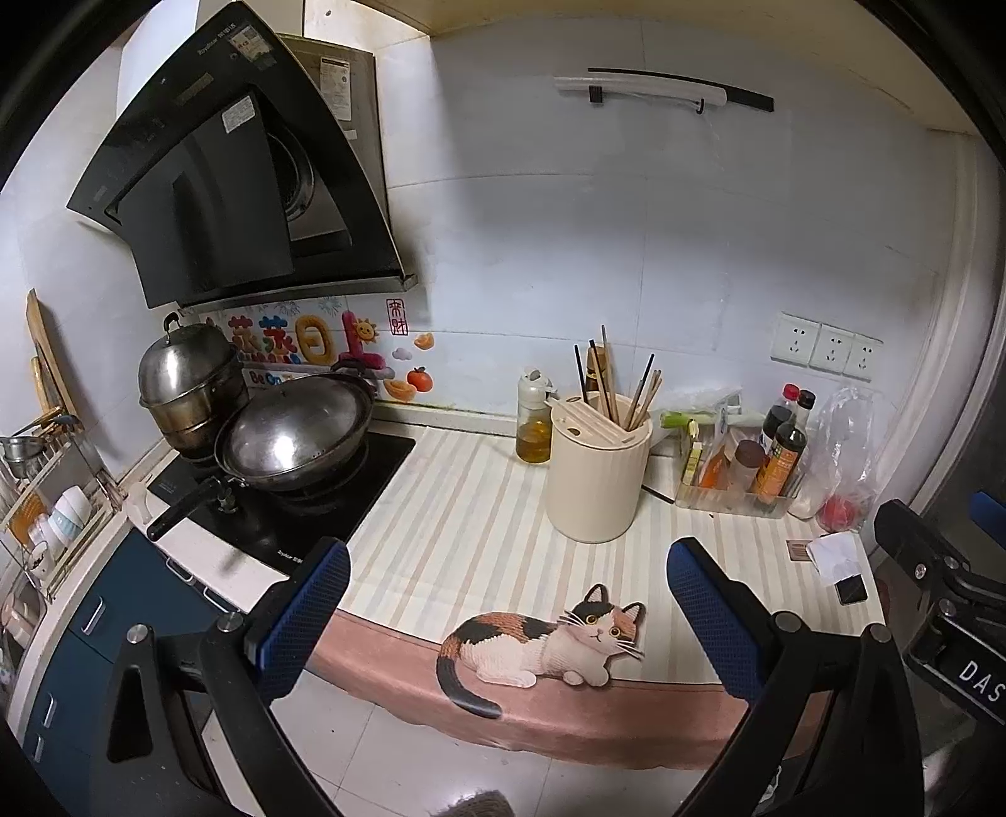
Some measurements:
### With the gripper opened to 2.2 inches, will the beige holder fit between the fingers? Answer yes or no.
No

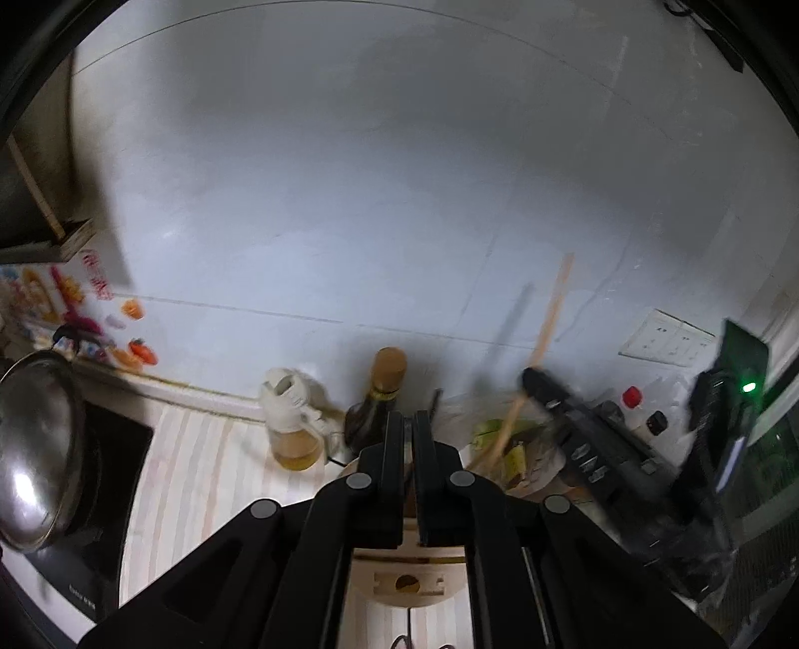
### With the gripper opened to 0.8 inches, will the cork fit between the fingers? Answer yes or no.
No

